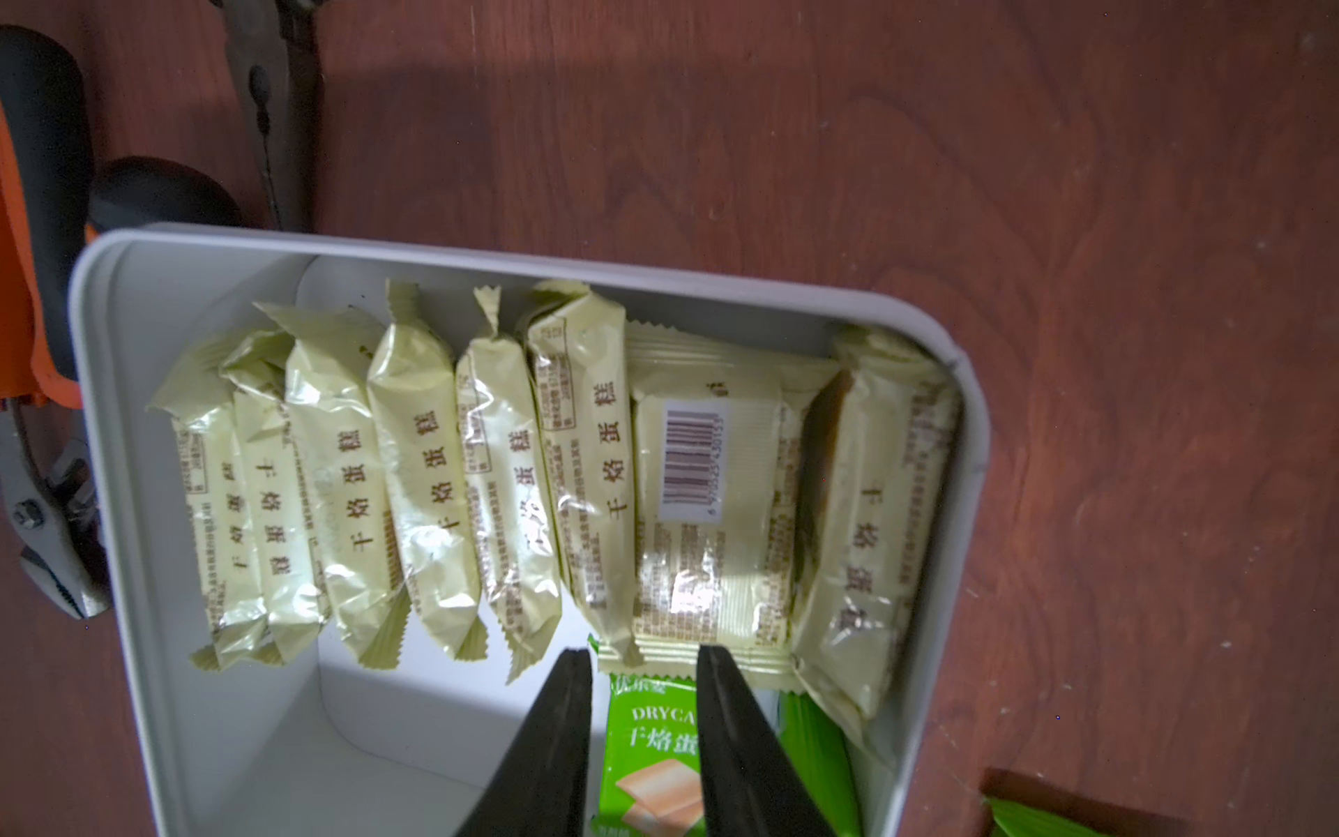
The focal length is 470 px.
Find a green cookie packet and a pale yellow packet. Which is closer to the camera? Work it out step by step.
Green cookie packet: pixel (653, 780), depth ≈ 14.5 cm
Pale yellow packet: pixel (411, 379), depth ≈ 10.7 cm
Depths: 10.7 < 14.5
Closer to the camera: pale yellow packet
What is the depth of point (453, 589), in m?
0.118
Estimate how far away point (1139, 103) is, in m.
0.109
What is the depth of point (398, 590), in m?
0.124
